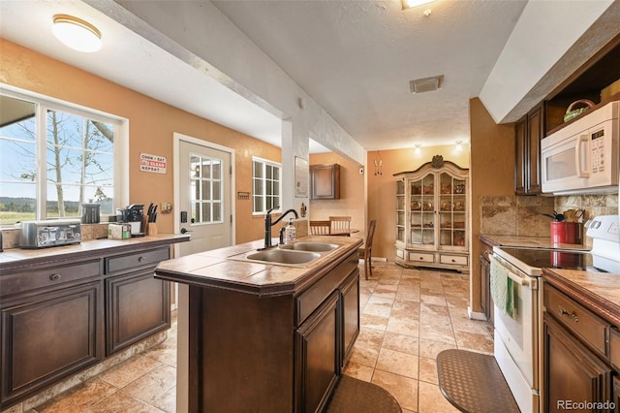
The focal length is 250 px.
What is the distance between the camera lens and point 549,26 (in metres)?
1.42

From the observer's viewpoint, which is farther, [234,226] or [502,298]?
[234,226]

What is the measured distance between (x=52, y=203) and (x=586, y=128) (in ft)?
12.7

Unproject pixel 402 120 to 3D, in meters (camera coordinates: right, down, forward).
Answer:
(1.32, -1.22, 3.62)

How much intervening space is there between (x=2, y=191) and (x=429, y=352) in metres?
3.55

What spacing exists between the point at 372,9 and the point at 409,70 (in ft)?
2.83

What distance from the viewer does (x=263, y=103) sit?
81.7 inches

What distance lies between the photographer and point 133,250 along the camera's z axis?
207 centimetres

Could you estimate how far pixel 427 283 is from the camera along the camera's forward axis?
3963 mm

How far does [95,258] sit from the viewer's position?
1.83m

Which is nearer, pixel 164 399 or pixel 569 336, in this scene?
pixel 569 336

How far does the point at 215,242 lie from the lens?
3.60m

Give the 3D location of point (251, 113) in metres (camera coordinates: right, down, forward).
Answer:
(-0.73, -1.15, 3.16)

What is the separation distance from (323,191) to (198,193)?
2.79 meters

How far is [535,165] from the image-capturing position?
2291mm

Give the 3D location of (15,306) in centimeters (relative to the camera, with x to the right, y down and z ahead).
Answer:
(-171, 58, 147)

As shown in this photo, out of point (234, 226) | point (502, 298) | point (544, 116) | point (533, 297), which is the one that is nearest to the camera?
point (533, 297)

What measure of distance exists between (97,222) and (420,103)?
3563 mm

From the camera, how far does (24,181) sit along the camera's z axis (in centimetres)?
197

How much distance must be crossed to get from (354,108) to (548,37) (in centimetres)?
187

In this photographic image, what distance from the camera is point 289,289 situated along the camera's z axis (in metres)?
1.05

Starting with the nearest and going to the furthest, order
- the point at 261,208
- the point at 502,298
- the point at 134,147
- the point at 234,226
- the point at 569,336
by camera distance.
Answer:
1. the point at 569,336
2. the point at 502,298
3. the point at 134,147
4. the point at 234,226
5. the point at 261,208
